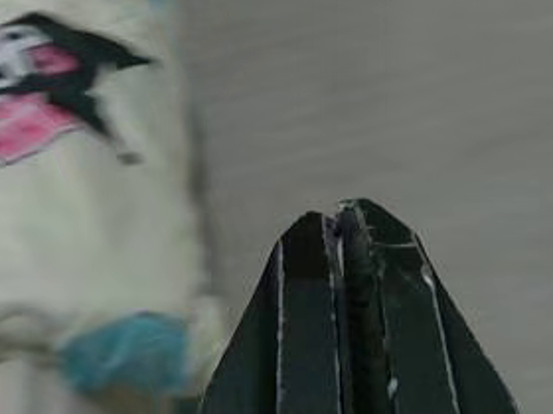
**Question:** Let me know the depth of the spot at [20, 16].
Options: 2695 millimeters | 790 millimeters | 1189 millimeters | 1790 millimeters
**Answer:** 790 millimeters

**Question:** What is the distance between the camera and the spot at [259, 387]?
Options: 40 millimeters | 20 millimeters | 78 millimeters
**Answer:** 78 millimeters

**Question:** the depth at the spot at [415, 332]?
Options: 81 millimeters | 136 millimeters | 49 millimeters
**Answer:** 81 millimeters

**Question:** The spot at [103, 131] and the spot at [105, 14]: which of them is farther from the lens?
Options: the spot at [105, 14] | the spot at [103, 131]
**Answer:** the spot at [105, 14]

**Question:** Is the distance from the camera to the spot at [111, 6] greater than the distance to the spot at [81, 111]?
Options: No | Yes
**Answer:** Yes

